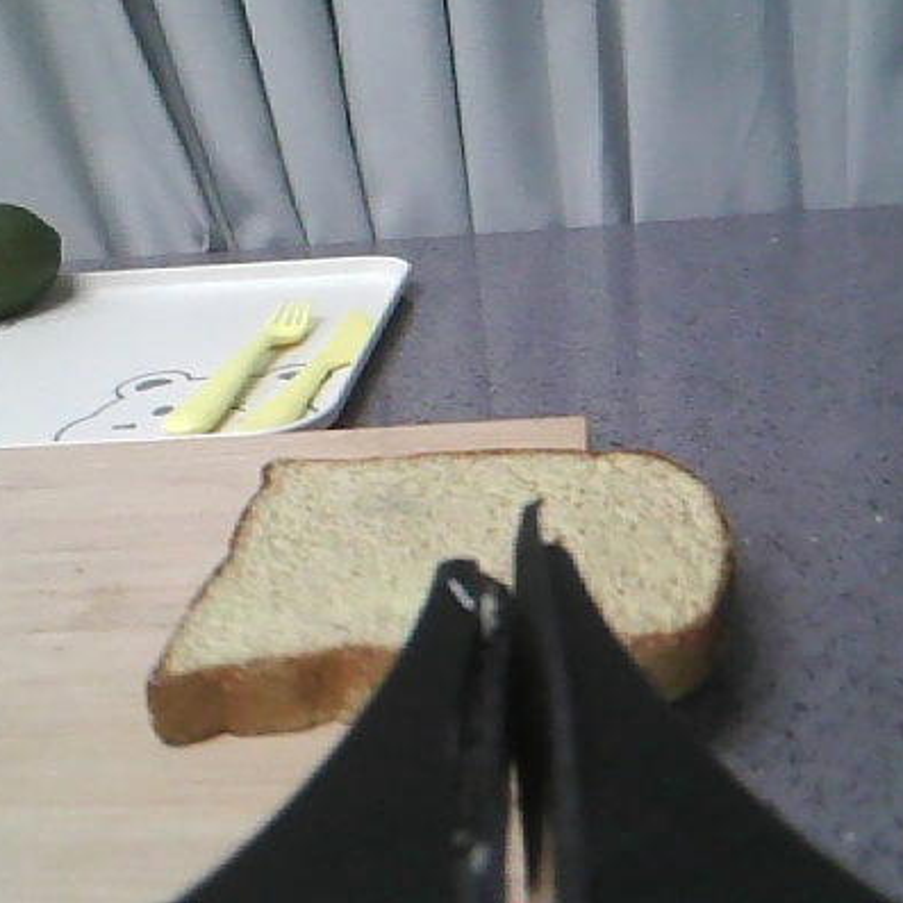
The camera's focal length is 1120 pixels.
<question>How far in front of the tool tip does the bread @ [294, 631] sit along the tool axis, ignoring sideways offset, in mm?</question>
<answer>134 millimetres</answer>
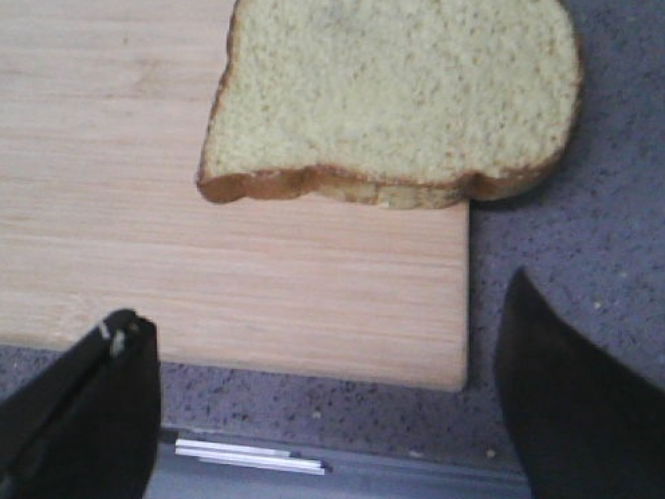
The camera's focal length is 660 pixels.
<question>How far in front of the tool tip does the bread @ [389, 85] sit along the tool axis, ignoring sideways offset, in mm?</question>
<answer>154 millimetres</answer>
